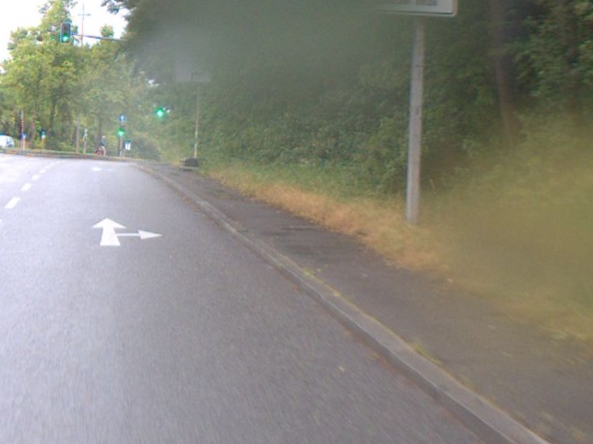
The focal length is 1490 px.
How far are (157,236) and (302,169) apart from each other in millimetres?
7484

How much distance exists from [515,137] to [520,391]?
1316 centimetres

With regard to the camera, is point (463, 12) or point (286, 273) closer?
point (286, 273)

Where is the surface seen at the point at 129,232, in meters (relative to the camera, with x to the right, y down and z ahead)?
(-2.18, 0.14, 19.43)

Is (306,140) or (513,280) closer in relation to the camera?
(513,280)

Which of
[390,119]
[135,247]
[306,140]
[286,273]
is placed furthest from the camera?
[306,140]

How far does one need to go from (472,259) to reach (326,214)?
8475 millimetres

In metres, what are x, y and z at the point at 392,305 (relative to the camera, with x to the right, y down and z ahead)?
(0.72, 0.60, 11.51)

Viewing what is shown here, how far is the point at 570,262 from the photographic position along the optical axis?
11560 millimetres

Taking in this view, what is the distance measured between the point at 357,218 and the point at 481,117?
3814 millimetres

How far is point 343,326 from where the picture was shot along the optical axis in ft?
36.5

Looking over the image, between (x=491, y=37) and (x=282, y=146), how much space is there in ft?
43.6

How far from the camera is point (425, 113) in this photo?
2587 cm

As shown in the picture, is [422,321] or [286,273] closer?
[422,321]

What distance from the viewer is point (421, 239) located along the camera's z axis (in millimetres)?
15393

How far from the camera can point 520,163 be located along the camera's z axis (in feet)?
64.1

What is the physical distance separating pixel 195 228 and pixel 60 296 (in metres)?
8.37

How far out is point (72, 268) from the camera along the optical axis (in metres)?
14.8

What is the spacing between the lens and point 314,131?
33.7m

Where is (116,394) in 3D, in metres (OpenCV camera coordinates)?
(-0.98, 0.90, 8.17)

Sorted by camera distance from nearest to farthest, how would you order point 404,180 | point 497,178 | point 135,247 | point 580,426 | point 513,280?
point 580,426
point 513,280
point 135,247
point 497,178
point 404,180

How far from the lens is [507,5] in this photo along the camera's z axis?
66.7 feet

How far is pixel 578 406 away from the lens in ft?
25.2
